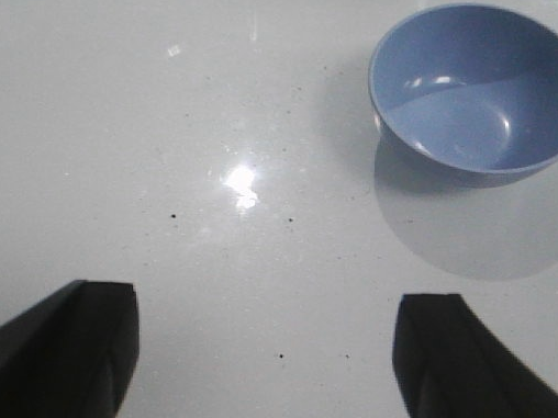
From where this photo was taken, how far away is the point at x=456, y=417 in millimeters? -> 78 millimetres
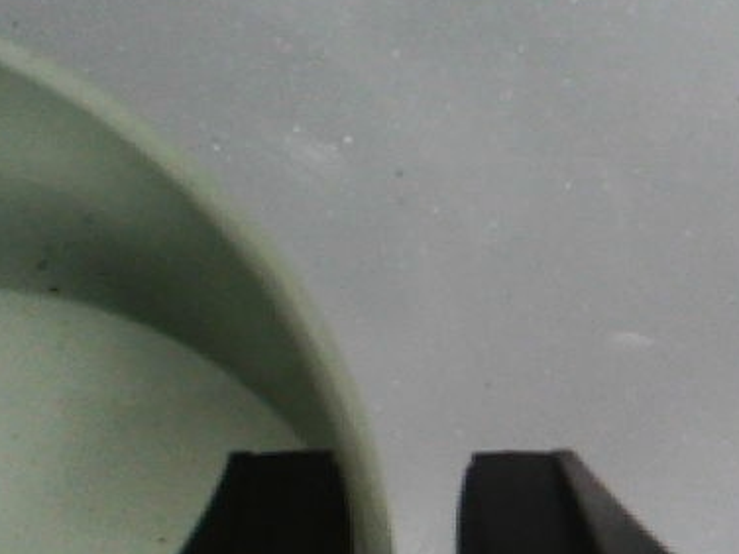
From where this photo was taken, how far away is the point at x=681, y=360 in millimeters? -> 153 millimetres
